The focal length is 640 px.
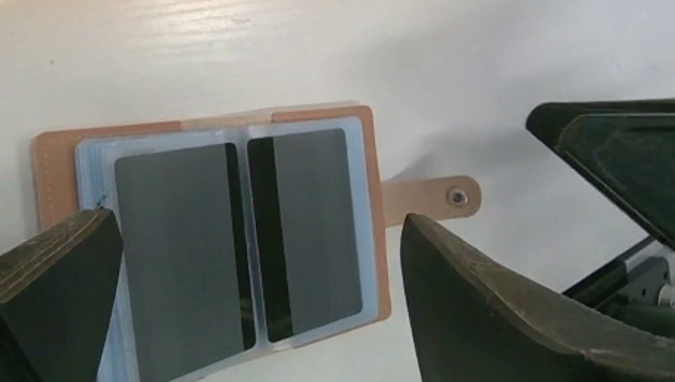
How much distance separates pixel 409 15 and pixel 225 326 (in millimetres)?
189

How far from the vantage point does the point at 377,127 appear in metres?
0.33

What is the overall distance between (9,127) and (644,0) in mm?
501

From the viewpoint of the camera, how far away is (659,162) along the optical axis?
218mm

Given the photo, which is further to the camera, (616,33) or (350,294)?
(616,33)

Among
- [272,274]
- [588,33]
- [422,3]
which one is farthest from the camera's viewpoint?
[588,33]

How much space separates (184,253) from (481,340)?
0.17m

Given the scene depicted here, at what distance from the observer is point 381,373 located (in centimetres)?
33.2

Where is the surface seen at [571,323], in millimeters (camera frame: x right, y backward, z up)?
(29, -85, -17)

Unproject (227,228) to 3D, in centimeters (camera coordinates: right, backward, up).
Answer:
(-4.4, -25.3, -1.5)

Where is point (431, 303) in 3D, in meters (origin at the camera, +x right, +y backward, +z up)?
(0.017, -0.121, -0.020)

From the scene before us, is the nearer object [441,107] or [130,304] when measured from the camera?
[130,304]

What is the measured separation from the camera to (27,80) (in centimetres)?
20.8

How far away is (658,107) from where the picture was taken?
0.26 meters

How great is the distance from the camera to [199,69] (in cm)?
25.4

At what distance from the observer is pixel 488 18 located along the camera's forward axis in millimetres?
387

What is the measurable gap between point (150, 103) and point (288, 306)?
0.339 feet

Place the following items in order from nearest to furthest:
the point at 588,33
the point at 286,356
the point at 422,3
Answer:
the point at 286,356, the point at 422,3, the point at 588,33

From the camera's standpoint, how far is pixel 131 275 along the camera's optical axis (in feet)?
0.74

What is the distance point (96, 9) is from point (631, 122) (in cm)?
19.0

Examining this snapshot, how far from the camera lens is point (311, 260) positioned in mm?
282

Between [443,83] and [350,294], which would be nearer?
[350,294]

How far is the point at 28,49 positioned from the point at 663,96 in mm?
513
